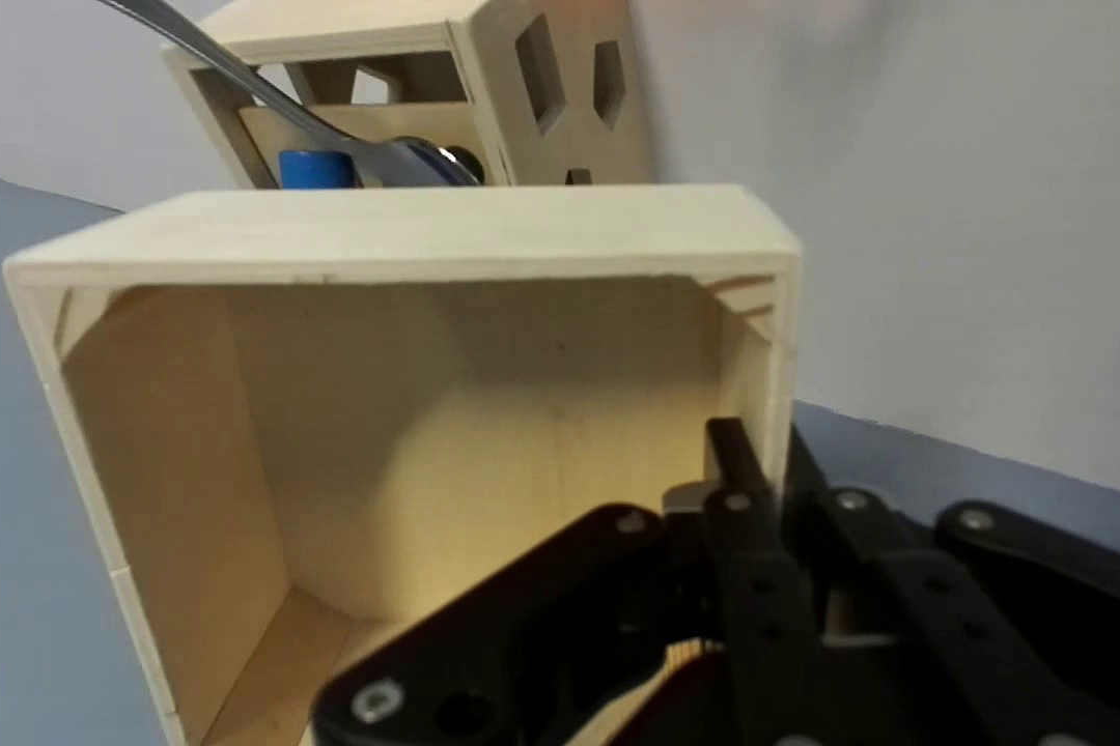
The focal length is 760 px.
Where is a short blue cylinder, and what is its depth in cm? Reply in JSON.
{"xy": [312, 169], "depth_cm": 31.6}
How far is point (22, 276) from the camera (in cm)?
12.8
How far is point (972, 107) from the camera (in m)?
0.348
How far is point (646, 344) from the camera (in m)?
0.200
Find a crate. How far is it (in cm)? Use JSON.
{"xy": [372, 374], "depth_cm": 20.4}
